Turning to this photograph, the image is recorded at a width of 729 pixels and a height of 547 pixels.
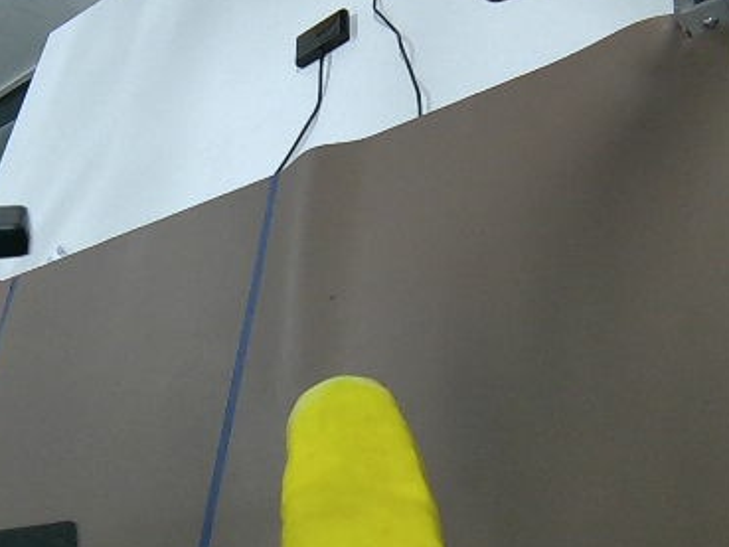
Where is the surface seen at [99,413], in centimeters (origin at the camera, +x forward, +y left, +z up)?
(85.0, 25.1, -13.3)

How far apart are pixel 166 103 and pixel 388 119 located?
19.17 inches

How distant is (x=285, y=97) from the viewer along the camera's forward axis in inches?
45.02

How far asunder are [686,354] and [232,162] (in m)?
0.747

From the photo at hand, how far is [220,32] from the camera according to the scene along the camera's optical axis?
4.437ft

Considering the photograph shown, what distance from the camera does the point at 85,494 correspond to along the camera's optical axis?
2.617 feet

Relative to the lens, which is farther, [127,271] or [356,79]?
[356,79]

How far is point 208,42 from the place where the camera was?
53.59 inches

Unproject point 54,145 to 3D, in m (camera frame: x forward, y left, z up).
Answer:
(1.547, 0.525, 0.217)

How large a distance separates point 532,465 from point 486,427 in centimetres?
4.4

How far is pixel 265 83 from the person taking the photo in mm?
1195

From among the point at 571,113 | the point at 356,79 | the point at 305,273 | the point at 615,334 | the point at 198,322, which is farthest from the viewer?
the point at 356,79

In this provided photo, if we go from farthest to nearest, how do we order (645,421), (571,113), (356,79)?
1. (356,79)
2. (571,113)
3. (645,421)

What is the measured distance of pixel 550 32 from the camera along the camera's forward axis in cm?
89.7

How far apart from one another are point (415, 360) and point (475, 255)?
0.283ft

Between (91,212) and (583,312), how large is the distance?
36.94 inches

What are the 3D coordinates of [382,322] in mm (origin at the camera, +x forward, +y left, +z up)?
(677, -13, -37)

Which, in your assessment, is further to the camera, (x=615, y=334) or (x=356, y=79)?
(x=356, y=79)

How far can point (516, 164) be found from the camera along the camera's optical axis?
0.674 metres

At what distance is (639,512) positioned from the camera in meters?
0.482

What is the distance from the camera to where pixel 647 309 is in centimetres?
54.5

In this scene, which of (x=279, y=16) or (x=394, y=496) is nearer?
(x=394, y=496)

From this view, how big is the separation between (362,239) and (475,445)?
0.228 metres
